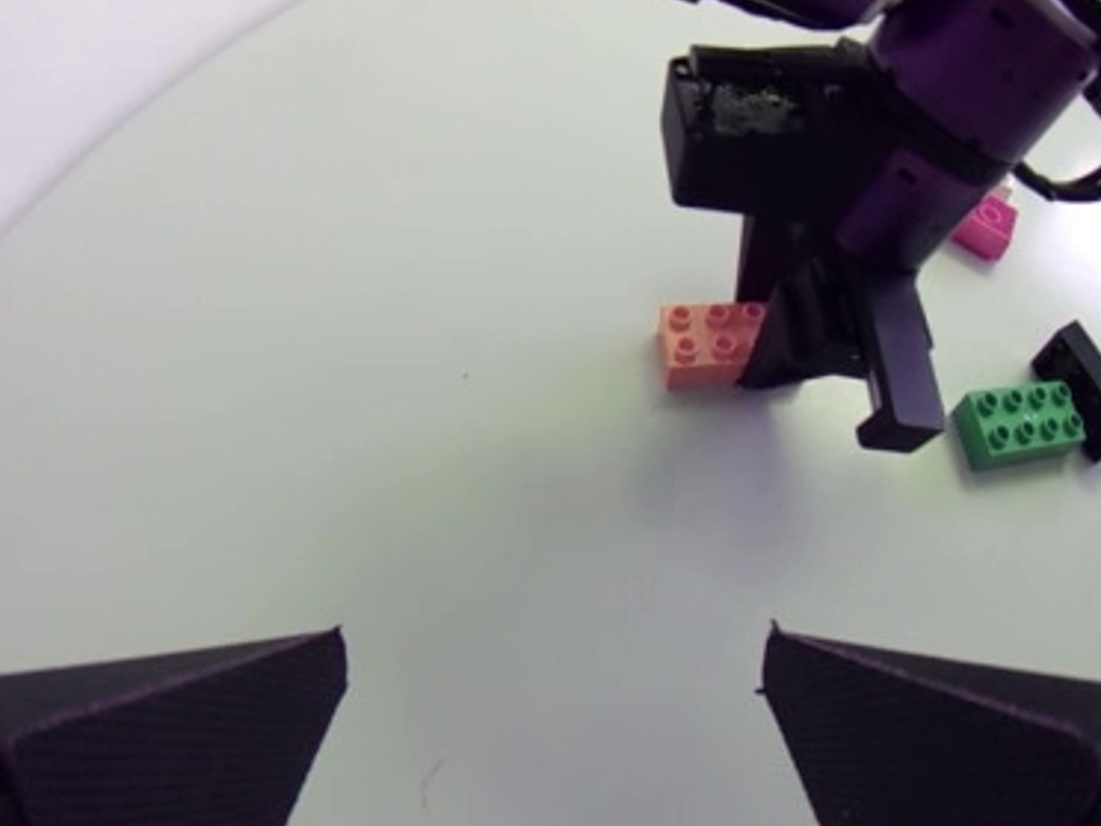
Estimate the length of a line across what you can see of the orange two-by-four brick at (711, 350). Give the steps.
Actual size ≈ 3.6 cm
Edge pixels: (711, 303), (711, 386)
Size in the image = 386 - 303 = 83 px
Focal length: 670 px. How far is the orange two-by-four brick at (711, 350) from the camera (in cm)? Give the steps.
Depth = focal length × actual size / size in the image = 670 × 3.6 / 83 = 29.1 cm
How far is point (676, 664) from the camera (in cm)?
24.3
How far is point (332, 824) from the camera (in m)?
0.23
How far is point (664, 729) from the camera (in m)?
0.23
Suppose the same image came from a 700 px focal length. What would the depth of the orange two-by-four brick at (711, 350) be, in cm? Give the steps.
Depth = focal length × actual size / size in the image = 700 × 3.6 / 83 = 30.4 cm
